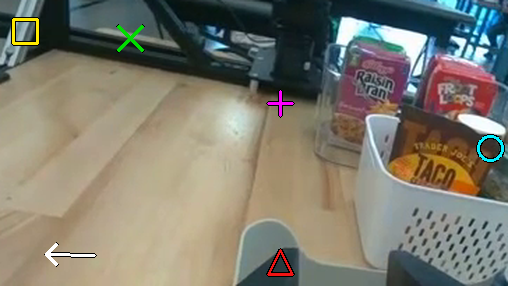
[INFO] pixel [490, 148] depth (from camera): 31.8 cm
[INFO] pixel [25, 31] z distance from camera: 67.2 cm
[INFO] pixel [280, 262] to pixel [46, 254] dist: 27.6 cm
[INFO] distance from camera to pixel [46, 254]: 32.2 cm
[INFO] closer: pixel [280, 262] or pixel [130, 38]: pixel [280, 262]
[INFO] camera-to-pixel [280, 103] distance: 69.1 cm
